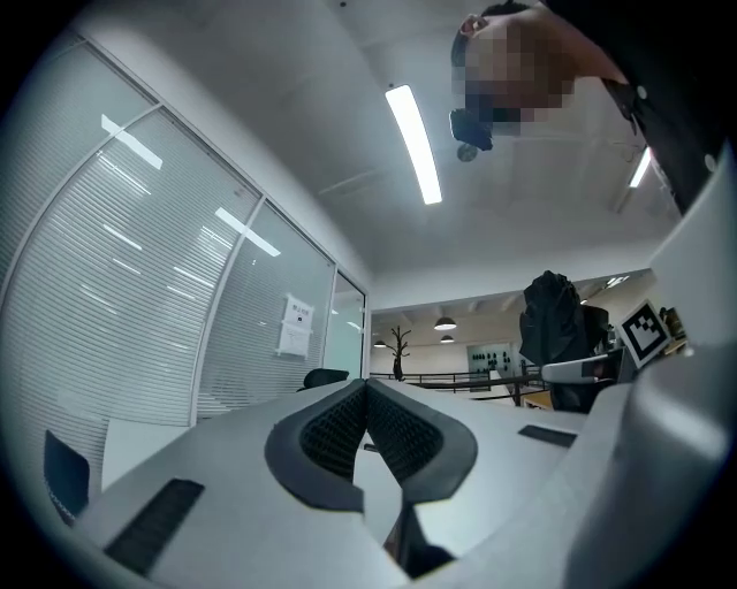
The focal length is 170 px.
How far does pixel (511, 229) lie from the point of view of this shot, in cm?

It's 224.1 centimetres away.

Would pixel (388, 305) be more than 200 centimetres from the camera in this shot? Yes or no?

yes

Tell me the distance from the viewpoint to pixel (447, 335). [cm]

Looks like 597.3 centimetres.

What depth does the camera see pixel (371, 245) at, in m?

Roughly 3.092 metres.

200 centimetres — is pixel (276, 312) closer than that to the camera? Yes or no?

yes

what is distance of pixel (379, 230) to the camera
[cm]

Looks like 280.3 centimetres.

